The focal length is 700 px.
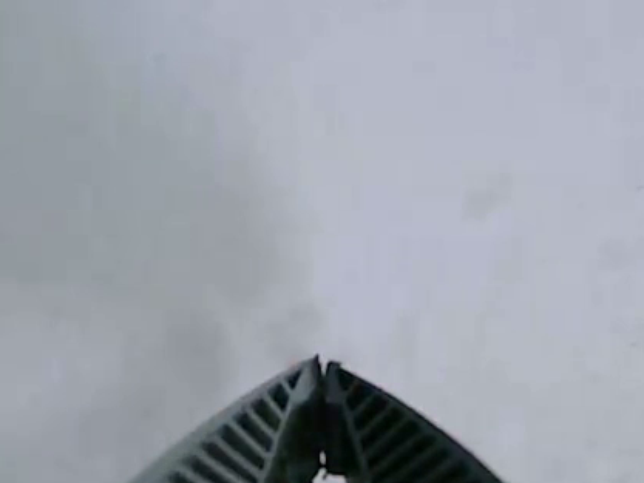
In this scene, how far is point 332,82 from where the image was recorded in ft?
0.46

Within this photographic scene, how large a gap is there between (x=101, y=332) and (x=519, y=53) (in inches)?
4.00

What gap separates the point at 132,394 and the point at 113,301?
0.02 metres

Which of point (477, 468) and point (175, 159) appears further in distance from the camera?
point (175, 159)

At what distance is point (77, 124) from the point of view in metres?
0.14

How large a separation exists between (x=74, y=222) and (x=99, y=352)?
0.088ft

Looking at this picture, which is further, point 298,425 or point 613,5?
point 613,5

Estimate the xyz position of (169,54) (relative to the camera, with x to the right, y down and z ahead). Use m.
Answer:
(-0.030, -0.037, 0.141)

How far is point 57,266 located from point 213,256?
0.102 feet

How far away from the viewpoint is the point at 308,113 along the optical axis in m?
0.14

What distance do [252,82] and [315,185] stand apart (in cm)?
2.4

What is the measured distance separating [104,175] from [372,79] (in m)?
0.06

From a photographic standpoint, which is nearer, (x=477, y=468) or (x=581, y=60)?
(x=477, y=468)

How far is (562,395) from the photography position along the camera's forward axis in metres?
0.14

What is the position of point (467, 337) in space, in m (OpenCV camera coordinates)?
(0.030, 0.020, 0.142)

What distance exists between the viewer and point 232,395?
144 mm

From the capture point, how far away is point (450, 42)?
0.458 feet

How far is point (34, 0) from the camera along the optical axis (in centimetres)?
14.1

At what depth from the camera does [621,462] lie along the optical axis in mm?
143

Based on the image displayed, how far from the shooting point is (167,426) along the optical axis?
5.71 inches

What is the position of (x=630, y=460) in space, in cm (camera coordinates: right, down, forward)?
(6.5, 4.6, 14.3)
